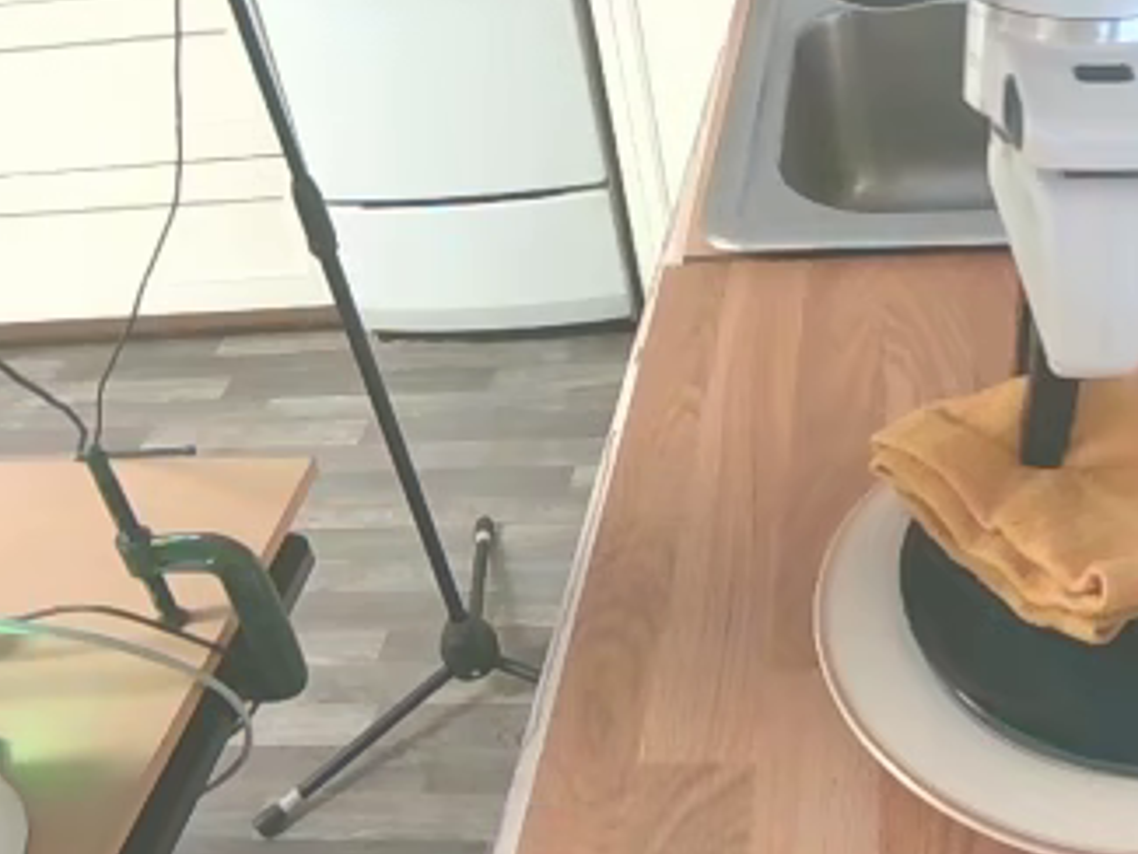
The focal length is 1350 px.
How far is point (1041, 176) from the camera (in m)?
0.50
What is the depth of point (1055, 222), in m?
0.49
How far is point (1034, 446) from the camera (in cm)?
62.5
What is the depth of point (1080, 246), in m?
0.49
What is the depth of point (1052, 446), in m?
0.62
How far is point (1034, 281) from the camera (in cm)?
54.7
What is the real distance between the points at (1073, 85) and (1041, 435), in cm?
19.2
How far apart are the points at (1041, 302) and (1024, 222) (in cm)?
5.4
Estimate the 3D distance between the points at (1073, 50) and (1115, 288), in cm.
9.2
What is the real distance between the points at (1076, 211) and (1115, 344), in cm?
5.3
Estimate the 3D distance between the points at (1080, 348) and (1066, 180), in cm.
6.3
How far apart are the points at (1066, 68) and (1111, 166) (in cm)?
4.6
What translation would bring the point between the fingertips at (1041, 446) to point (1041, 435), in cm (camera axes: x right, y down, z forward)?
-0.4, -0.7, -1.7
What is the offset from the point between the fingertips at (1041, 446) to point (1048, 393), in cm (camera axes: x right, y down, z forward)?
-0.4, -2.8, -3.2
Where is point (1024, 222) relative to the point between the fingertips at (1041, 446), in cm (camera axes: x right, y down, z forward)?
-2.1, -10.5, -6.4
